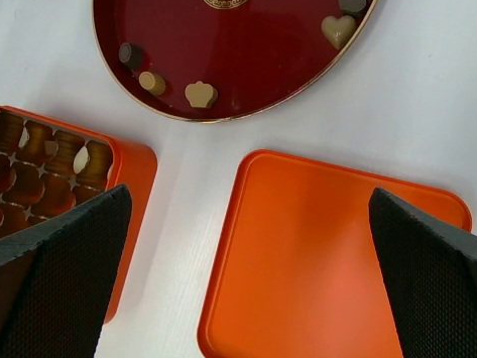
Question: The cream heart at (338, 31) — how wide is it in reality? (in mm) Tell me briefly.
Answer: Something like 25 mm.

Question: How much distance lies between the orange lid at (297, 317) and the red tray at (259, 49), point to point? (in mm) Tell me briefly.
Answer: They're about 231 mm apart.

